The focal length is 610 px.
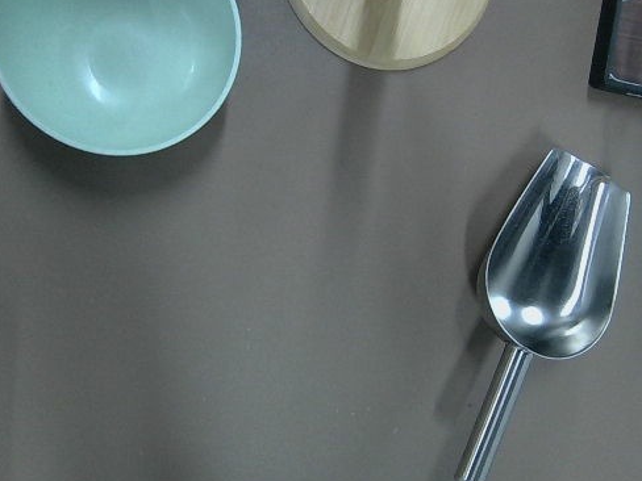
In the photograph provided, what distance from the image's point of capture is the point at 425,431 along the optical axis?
437 millimetres

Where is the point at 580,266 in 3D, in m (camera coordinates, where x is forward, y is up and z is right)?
(0.418, -0.018, 0.179)

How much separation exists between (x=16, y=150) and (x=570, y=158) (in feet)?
1.213

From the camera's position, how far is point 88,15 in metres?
0.371

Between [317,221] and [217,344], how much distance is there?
0.349 feet

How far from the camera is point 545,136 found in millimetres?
435

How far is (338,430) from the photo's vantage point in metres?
0.426

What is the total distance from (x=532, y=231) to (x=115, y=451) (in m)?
0.315

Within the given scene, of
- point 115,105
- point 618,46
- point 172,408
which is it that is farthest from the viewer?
point 618,46

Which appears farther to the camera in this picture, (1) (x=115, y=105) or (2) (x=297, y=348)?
(2) (x=297, y=348)

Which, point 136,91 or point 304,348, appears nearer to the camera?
point 136,91

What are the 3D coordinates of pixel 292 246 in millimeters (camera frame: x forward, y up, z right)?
(412, -4, -19)

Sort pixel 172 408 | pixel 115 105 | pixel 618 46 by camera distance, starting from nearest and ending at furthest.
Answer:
pixel 115 105 < pixel 172 408 < pixel 618 46

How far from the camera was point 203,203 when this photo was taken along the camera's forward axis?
0.401 meters

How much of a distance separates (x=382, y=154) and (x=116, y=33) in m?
0.188

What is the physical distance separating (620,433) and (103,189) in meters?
0.414

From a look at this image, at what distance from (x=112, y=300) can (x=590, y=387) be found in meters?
0.348

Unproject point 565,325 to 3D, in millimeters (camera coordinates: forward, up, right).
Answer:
(413, -58, 166)

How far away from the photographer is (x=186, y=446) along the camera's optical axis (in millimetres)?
410

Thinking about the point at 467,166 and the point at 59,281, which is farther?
the point at 467,166

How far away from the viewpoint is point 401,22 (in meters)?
0.403

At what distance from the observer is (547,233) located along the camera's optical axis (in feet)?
1.379

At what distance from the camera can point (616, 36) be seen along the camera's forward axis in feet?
1.397
